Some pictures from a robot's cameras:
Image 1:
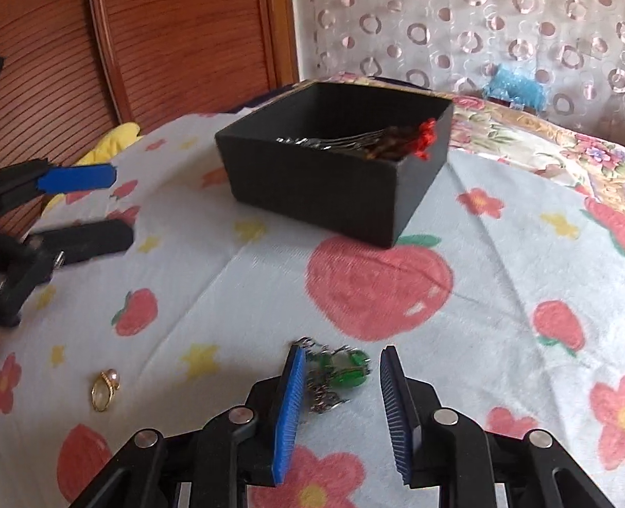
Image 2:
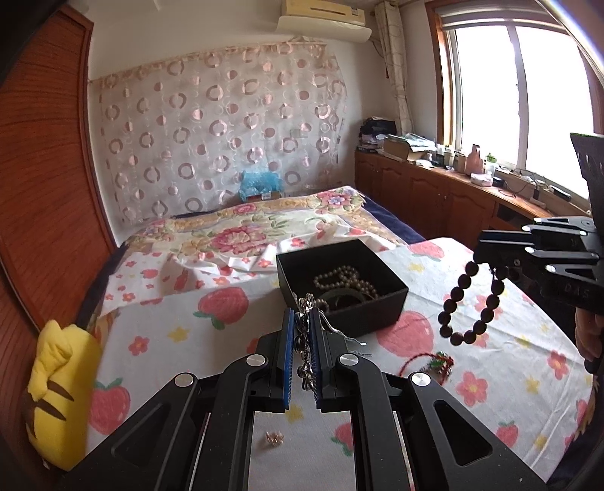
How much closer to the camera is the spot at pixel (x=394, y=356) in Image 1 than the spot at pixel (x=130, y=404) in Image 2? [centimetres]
6.3cm

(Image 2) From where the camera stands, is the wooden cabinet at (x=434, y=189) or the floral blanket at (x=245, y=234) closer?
The floral blanket

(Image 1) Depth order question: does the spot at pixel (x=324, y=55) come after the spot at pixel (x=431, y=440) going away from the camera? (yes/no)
Yes

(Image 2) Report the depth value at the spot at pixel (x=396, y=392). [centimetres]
6.6cm

